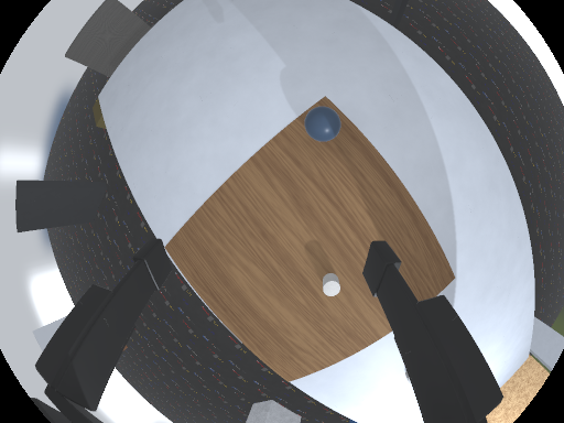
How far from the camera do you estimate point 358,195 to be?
0.228m

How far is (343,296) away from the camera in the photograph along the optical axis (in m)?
0.239

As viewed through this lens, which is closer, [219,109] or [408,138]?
[408,138]

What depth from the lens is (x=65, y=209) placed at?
0.977m

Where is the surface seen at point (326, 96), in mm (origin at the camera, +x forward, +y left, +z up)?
(226, -60, 154)

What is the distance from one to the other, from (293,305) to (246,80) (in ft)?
1.096

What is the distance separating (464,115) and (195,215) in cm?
45.4

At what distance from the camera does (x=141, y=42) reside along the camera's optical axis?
28.3 centimetres

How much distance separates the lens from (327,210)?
236 millimetres

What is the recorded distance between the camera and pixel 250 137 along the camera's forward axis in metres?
0.247

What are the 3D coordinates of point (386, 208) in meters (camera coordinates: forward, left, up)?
(0.222, -0.131, 0.003)

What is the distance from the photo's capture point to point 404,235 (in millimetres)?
219

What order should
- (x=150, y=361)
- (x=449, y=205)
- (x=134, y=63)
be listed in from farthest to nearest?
1. (x=150, y=361)
2. (x=134, y=63)
3. (x=449, y=205)

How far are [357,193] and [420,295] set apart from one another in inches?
7.23

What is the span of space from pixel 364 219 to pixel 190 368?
6.988 ft

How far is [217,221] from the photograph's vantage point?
10.34 inches

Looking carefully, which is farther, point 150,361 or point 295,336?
point 150,361
